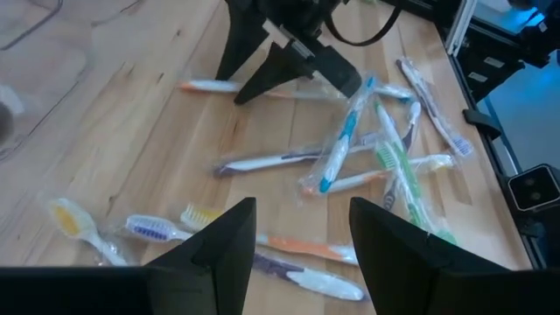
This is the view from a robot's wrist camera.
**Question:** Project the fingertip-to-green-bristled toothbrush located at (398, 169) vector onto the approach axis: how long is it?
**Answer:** 15.3 cm

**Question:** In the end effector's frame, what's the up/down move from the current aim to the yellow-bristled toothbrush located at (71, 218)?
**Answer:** Down: 4.0 cm

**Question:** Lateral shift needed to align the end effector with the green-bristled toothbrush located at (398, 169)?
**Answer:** Right: 10.0 cm

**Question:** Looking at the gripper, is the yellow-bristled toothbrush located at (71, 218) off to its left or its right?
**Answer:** Left

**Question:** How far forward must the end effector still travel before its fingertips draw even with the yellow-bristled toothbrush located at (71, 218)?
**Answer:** 5.7 cm

